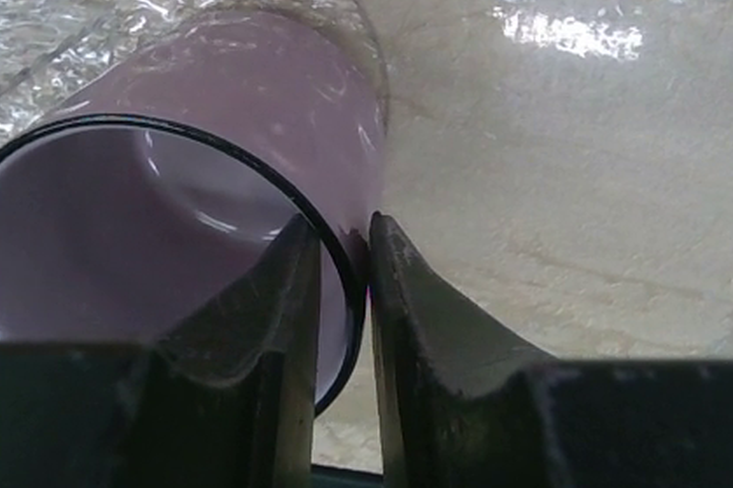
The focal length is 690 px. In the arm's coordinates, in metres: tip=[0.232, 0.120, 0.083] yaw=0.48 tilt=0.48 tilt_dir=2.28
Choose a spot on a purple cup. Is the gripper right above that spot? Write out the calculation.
Purple cup: pixel (146, 195)
Where the gripper would land: (349, 209)
Gap right in the image: about -0.067 m
Gap up in the image: about -0.022 m, after correcting for the viewing angle (in raw pixels, the point is above the landing spot)
Image right, in the arm's axes = (cos(yaw), sin(yaw)) = (cos(0.48), sin(0.48)) = (0.887, 0.462)
Image up, in the arm's axes = (-sin(yaw), cos(yaw)) = (-0.462, 0.887)
Move = gap right * image right + gap up * image up = -0.067 * (0.887, 0.462) + (-0.022) * (-0.462, 0.887) = (-0.049, -0.050) m
Target = tip + move = (0.232, 0.120) + (-0.049, -0.050) = (0.183, 0.070) m
Length of the move = sqrt((-0.049)^2 + (-0.050)^2) = 0.070 m
Lined up (within 0.02 m)? 0.070 >= 0.02, so no
